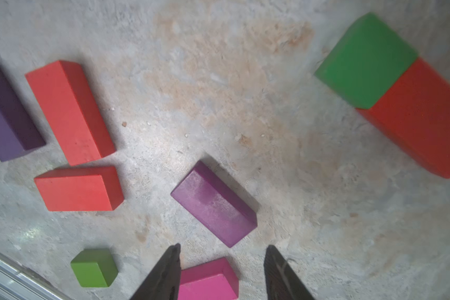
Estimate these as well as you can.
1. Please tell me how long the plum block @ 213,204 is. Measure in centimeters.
5.9 cm
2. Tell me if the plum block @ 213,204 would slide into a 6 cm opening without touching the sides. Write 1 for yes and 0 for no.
1
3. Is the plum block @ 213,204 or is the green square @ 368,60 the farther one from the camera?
the plum block
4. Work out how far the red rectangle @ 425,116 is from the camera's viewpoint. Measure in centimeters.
9.1 cm
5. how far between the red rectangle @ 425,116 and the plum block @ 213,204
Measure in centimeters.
12.8 cm
